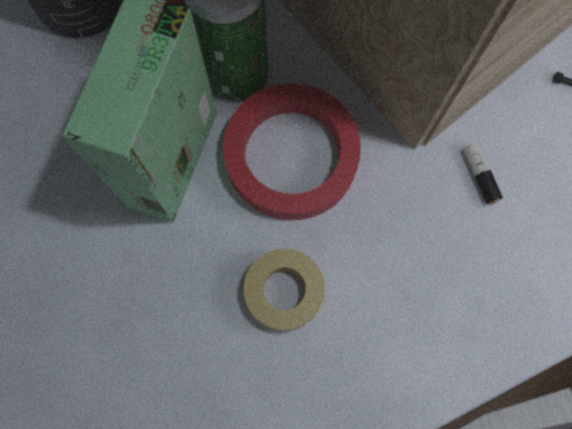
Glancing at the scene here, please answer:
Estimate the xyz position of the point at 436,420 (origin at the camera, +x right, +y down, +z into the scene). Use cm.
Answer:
(11.4, 15.5, 49.5)

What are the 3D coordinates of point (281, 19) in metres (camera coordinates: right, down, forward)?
(-0.003, -0.167, 0.571)

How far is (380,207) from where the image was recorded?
53.3 centimetres

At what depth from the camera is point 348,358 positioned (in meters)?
0.51

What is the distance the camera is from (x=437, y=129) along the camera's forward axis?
51.6 centimetres

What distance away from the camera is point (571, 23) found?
0.56 metres

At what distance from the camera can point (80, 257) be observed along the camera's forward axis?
523 mm

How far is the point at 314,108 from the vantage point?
53.0 cm

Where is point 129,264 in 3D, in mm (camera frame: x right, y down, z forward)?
(-120, 39, 522)

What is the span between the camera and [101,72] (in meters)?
0.38

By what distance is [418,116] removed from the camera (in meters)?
0.49

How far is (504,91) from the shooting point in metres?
0.56
